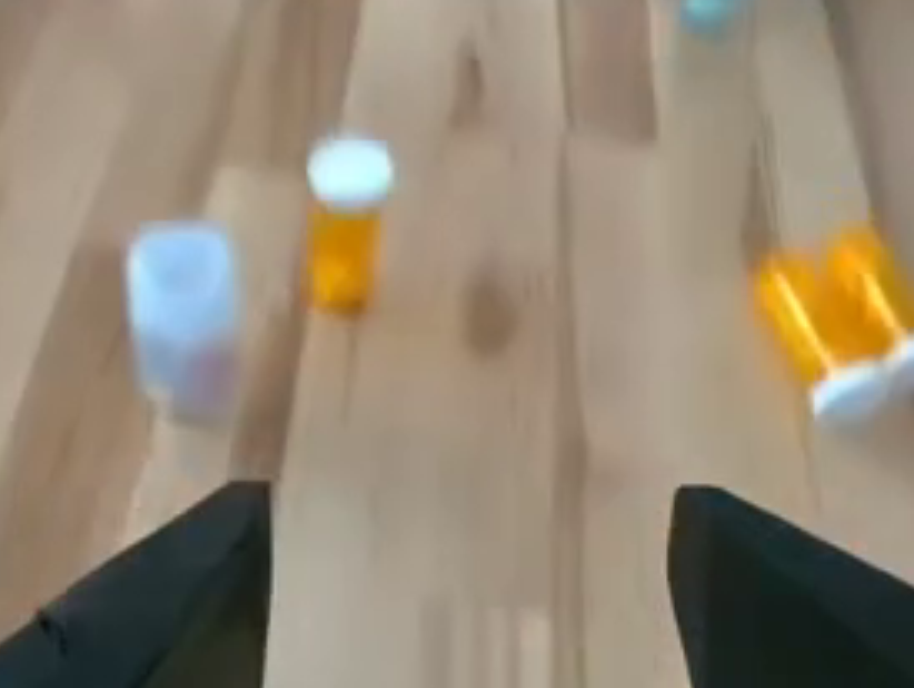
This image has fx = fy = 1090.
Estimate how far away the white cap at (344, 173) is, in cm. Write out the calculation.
Actual size ≈ 2.6 cm
Edge pixels: (308, 173), (391, 173)
Size in the image = 391 - 308 = 83 px
Depth = focal length · actual size / size in the image = 1090 · 2.6 / 83 = 34.1 cm
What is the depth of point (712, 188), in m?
0.44
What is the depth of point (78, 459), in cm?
34.0
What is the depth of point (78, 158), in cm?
41.2
